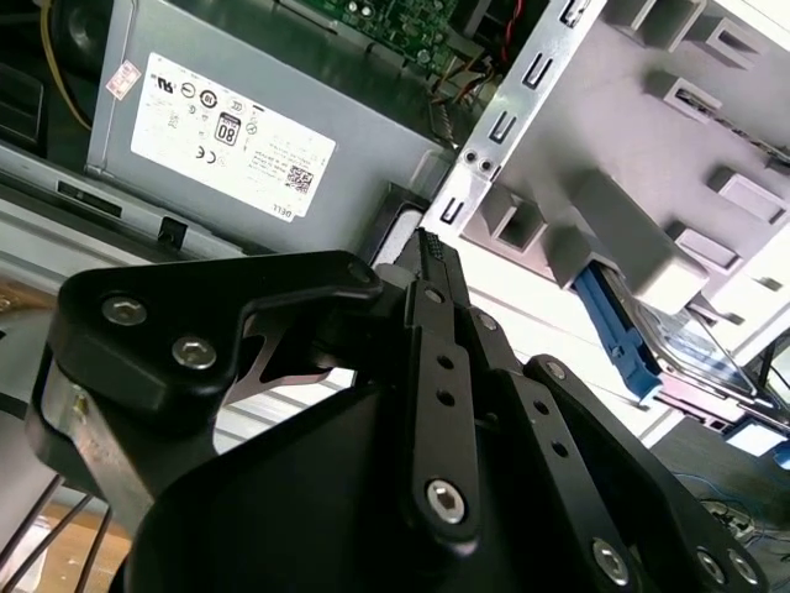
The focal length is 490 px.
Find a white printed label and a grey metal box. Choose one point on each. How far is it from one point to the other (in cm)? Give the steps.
White printed label: at (195, 126), depth ≈ 19.8 cm
Grey metal box: at (259, 50), depth ≈ 18.3 cm
Gap in the image plane ≈ 3.8 cm
Depth gap = 19.8 - 18.3 = 1.5 cm
Total distance = √(gap in the image plane² + depth gap²) = √(3.8² + 1.5²) = 4.1 cm
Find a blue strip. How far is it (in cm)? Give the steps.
Pixel: (621, 340)
Edges: (601, 341), (628, 327)
Span in the image = √((628 - 601)² + (341 - 327)²) = 30 px
Physical span ≈ 1.9 cm
Distance = focal length × physical span / span in the image = 490 × 1.9 / 30 = 31.0 cm
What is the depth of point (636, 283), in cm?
24.9
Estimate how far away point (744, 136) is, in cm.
32.3
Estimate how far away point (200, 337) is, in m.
0.077
